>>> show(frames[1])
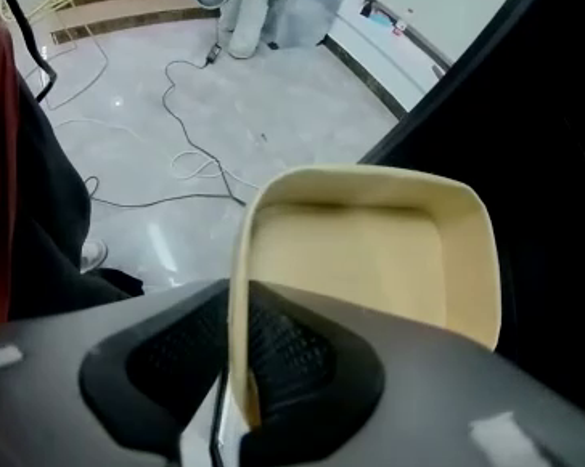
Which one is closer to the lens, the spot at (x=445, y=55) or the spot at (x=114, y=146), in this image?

spot at (x=114, y=146)

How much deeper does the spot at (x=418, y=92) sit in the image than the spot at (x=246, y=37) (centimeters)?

25.6

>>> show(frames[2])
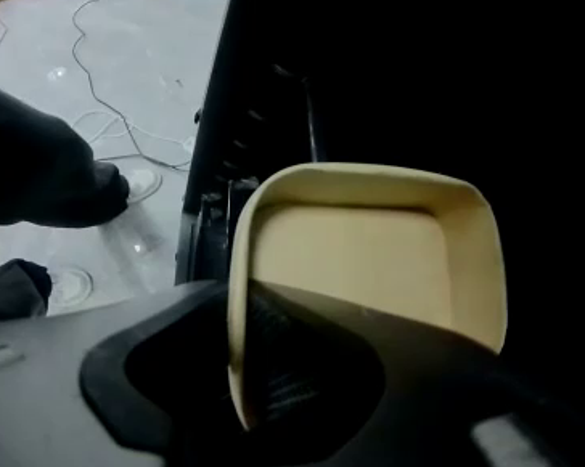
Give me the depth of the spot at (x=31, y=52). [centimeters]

44.2

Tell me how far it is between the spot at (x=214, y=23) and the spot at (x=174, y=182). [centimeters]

89.4

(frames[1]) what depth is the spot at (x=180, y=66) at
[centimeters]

100.9

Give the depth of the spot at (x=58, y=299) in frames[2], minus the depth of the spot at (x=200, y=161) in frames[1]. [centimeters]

-38.9

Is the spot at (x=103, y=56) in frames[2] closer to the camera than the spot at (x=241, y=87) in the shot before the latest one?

yep

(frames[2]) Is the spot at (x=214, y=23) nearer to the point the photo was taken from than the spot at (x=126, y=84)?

nope

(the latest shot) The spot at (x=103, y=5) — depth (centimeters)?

59.1

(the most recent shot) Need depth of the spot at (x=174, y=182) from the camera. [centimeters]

71.2

